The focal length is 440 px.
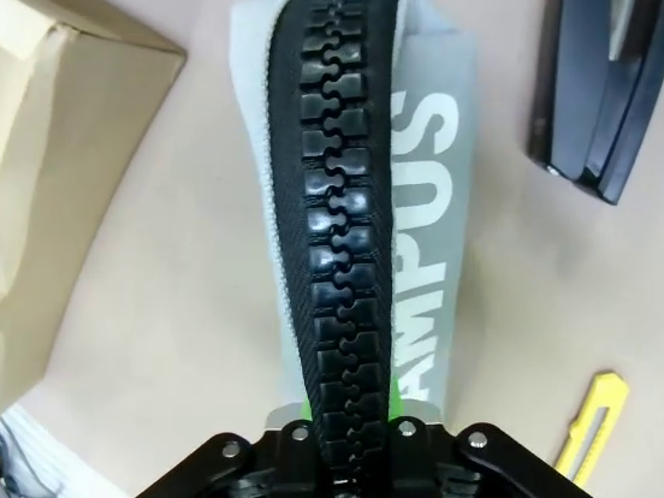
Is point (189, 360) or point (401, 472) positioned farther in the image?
point (189, 360)

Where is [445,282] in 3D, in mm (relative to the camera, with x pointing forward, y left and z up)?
(160, -43, -12)

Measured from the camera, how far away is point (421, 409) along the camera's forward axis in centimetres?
11.7

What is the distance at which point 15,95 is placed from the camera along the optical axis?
7.55 inches

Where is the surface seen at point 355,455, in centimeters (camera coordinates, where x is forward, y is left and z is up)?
(9.6, -0.6, -4.9)

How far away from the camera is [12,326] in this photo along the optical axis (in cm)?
16.6

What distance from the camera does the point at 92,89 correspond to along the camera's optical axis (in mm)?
129

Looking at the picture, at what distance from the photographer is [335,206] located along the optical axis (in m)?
0.084

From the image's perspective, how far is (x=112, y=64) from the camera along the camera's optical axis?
13.2cm

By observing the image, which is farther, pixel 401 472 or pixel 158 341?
pixel 158 341

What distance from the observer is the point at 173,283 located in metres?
0.210

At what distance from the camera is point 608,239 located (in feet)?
0.559

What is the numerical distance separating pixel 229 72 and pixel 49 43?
0.084 metres

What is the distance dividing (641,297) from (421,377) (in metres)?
0.117

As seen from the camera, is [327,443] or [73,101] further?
[73,101]

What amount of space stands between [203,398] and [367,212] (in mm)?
188

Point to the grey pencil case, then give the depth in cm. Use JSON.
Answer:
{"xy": [428, 152], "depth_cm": 13.9}

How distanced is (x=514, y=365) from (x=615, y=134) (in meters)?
0.117
